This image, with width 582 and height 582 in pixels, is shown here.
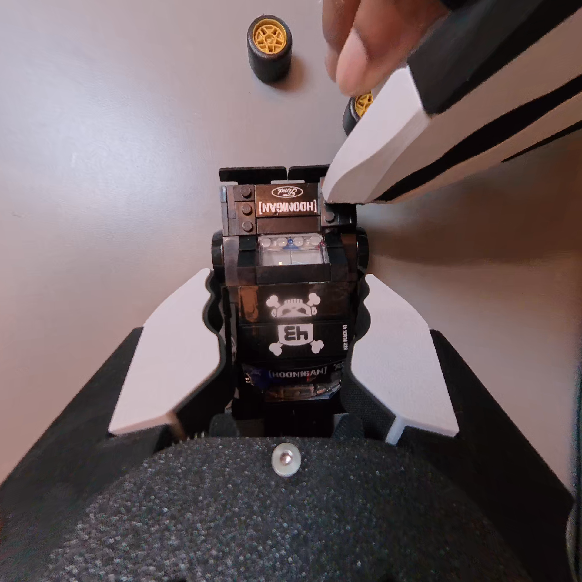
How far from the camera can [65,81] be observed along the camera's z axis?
0.441 ft

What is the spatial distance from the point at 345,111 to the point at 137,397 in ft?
0.545

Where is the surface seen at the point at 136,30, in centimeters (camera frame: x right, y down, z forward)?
(-8.7, -14.6, 13.7)

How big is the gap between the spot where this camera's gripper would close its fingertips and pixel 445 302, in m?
0.101

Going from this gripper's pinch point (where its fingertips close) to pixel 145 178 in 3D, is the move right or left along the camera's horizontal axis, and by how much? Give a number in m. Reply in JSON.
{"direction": "left", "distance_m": 0.081}

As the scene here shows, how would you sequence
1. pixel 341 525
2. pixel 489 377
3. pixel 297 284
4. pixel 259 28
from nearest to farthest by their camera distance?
1. pixel 341 525
2. pixel 297 284
3. pixel 259 28
4. pixel 489 377

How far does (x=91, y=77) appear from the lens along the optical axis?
0.444 feet

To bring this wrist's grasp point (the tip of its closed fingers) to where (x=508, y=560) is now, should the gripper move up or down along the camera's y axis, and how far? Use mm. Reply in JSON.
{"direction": "down", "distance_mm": 51}

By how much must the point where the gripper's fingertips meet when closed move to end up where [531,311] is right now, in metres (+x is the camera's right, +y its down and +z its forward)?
(0.157, 0.023, 0.014)

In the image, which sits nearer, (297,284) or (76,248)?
(297,284)

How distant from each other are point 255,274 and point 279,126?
3.83 inches

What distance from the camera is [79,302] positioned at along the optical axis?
0.137 metres

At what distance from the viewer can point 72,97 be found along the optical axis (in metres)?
0.135

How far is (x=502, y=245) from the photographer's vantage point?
6.12 inches

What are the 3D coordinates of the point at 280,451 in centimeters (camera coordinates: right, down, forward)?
(-0.2, 3.4, 5.1)

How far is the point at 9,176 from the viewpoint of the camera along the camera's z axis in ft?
0.437

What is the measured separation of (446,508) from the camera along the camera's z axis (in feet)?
0.141

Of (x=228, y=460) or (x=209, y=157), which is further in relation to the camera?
(x=209, y=157)

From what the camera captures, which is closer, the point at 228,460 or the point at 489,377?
the point at 228,460

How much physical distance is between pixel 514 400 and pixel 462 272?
9.0cm

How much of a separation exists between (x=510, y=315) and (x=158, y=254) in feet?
0.725

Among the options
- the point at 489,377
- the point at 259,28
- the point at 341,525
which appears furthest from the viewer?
the point at 489,377

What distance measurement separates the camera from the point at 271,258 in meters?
0.114

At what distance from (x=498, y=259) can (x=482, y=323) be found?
0.138 feet

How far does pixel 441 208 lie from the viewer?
0.499 ft

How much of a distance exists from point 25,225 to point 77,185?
3.5 centimetres

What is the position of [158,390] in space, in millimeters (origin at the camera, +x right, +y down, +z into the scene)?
(-35, 27, 65)
